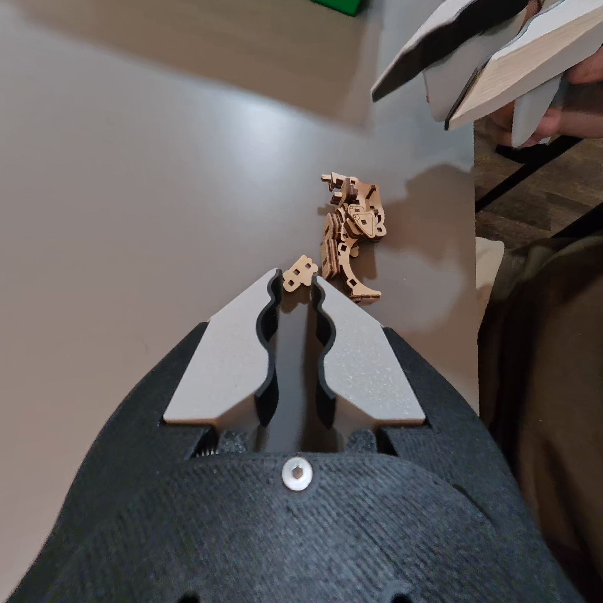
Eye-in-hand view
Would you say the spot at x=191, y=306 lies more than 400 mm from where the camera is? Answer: No.
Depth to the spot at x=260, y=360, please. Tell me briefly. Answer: In this image, the depth of the spot at x=260, y=360 is roughly 80 mm.
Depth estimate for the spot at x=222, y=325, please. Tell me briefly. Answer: The range from the camera to the spot at x=222, y=325 is 95 mm.
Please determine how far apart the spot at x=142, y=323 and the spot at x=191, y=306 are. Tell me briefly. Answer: The distance from the spot at x=142, y=323 to the spot at x=191, y=306 is 26 mm.
